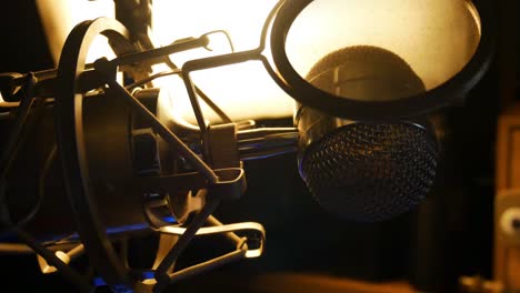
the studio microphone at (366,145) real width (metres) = 0.06
